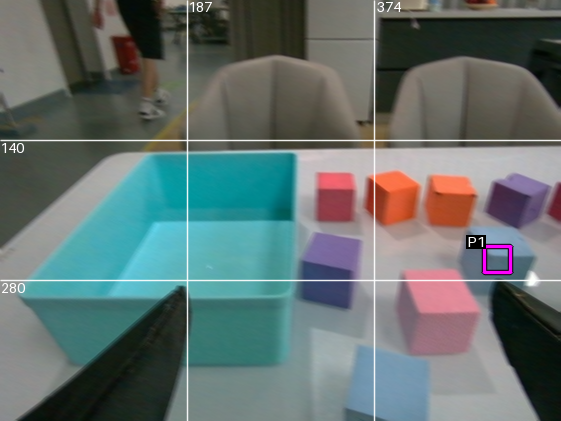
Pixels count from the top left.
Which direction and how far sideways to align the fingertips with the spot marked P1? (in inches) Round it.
9 right

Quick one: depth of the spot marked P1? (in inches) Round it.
16

